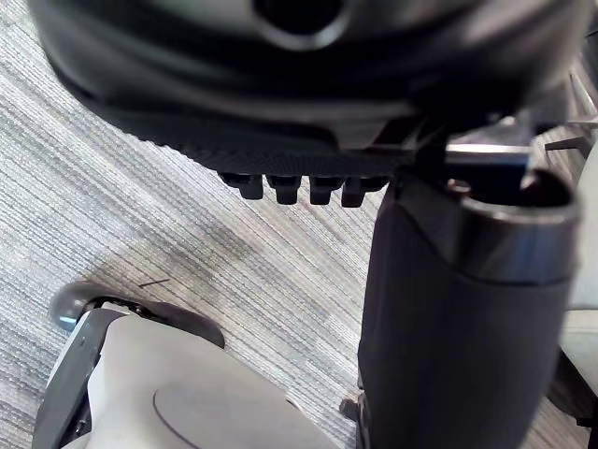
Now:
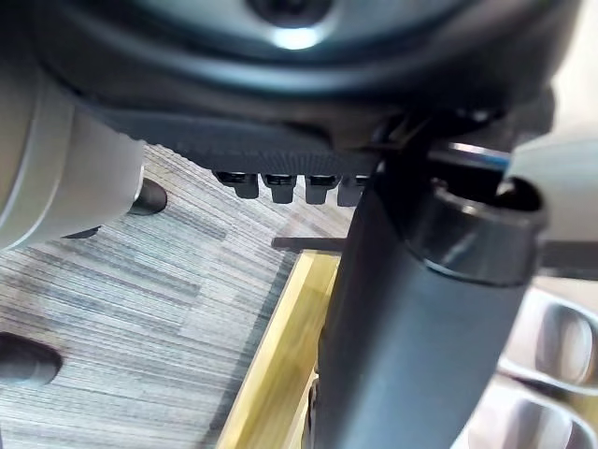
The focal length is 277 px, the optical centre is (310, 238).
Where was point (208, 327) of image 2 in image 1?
out of view
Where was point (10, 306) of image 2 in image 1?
out of view
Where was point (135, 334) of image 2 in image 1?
out of view
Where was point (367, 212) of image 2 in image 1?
on the gripper
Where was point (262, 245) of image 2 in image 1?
[331, 415]
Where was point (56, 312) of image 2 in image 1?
out of view
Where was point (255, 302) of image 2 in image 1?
out of view
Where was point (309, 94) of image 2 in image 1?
moved
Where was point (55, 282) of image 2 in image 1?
out of view
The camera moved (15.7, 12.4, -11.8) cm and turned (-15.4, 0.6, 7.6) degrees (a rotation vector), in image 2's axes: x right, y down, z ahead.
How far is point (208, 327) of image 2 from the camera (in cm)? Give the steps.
In image 1: out of view, so can't triangulate
Estimated depth ≈ 54.9 cm
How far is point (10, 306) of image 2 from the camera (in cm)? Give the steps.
In image 1: out of view, so can't triangulate
Estimated depth ≈ 40.7 cm
